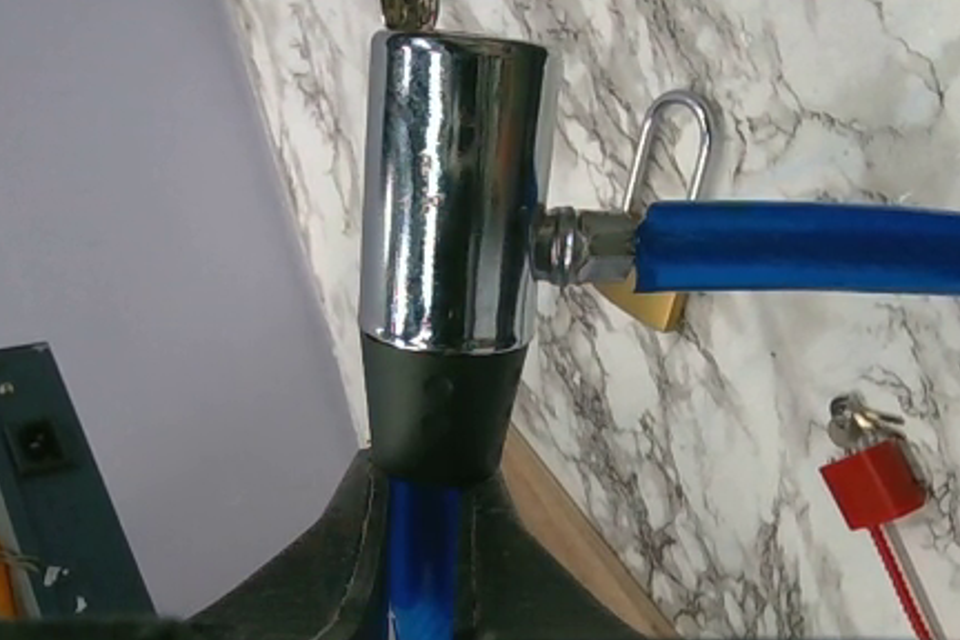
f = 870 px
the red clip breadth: 3.3 centimetres.
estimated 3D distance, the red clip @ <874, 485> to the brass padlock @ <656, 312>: 13.9 centimetres.
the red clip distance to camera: 35.7 centimetres.
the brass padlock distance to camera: 44.8 centimetres.
